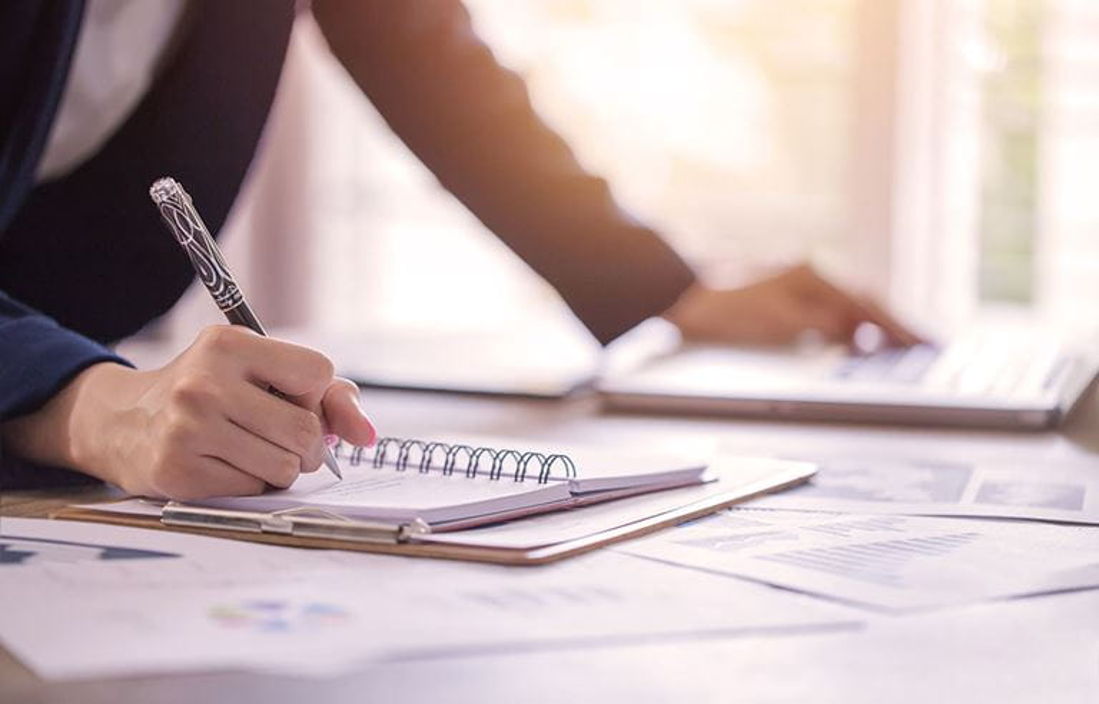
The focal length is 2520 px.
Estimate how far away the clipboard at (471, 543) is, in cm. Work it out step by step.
Endpoints: (71, 519), (818, 471)
Actual size ≈ 33.1 cm
Size in pixels = √((818 - 71)² + (519 - 471)²) = 749 px
Depth = focal length · actual size / size in pixels = 2520 · 33.1 / 749 = 111.4 cm
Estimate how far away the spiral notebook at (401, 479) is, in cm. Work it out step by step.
Endpoints: (162, 513), (704, 466)
Actual size ≈ 25.6 cm
Size in pixels = √((704 - 162)² + (513 - 466)²) = 544 px
Depth = focal length · actual size / size in pixels = 2520 · 25.6 / 544 = 118.6 cm
